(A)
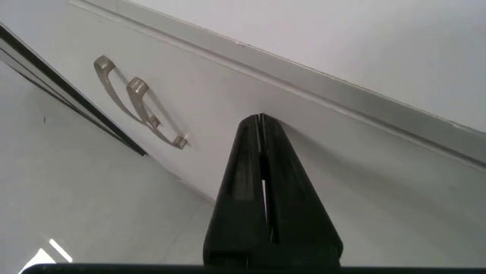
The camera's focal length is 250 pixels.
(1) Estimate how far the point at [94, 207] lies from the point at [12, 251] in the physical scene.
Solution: 0.392 metres
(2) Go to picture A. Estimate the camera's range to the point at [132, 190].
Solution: 1.151 metres
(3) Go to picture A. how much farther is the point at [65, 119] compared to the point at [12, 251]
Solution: 0.290 metres
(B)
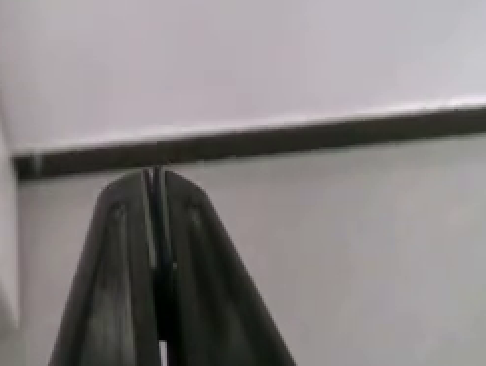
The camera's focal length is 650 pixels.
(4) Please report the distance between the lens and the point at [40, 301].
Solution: 1.119 metres
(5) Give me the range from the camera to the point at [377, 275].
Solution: 1.194 metres
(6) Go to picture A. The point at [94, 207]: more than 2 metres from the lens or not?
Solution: No
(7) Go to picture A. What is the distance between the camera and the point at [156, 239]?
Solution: 1.043 metres
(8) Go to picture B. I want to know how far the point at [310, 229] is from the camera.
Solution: 1.222 metres
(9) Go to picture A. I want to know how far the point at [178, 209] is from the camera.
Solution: 1.086 metres
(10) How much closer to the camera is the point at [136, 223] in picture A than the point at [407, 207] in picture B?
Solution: 0.192 metres
